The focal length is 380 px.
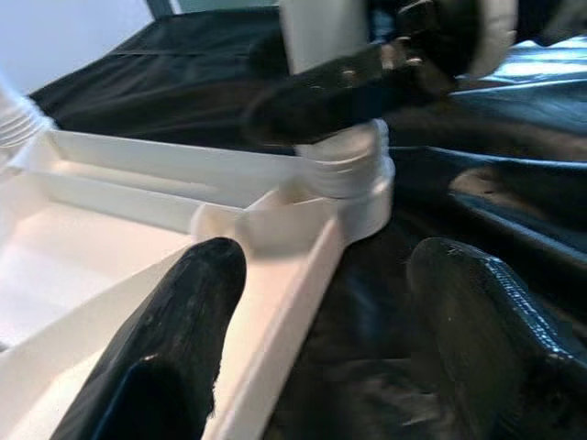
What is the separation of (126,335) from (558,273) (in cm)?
19.2

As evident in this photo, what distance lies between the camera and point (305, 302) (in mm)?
181

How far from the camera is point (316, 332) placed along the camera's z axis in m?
0.185

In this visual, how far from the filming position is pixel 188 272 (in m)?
0.076

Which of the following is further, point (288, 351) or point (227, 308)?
point (288, 351)

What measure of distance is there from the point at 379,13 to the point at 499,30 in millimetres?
50

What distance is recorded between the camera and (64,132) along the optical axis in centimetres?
33.0

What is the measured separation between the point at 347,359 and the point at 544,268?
0.348 feet

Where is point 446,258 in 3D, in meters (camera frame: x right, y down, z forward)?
(0.034, 0.009, 0.086)

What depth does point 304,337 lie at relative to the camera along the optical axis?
0.183 meters

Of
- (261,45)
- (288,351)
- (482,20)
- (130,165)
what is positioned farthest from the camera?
(130,165)

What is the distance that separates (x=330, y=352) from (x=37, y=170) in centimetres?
28.2

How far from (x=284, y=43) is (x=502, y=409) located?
0.602 feet

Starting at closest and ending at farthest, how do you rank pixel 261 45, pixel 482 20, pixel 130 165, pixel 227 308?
pixel 227 308
pixel 482 20
pixel 261 45
pixel 130 165

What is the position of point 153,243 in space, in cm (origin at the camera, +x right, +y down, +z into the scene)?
(-9.9, 1.7, 25.9)

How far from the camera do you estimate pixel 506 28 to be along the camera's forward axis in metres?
0.128

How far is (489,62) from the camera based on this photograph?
0.449 feet

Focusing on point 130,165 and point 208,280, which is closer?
point 208,280

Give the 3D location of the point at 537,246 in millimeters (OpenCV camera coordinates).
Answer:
(123, 14, 191)

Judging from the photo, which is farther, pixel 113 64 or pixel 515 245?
pixel 113 64

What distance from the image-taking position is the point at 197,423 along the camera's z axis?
2.72 inches

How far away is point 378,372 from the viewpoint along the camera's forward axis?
0.165 m

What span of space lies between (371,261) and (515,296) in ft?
0.470
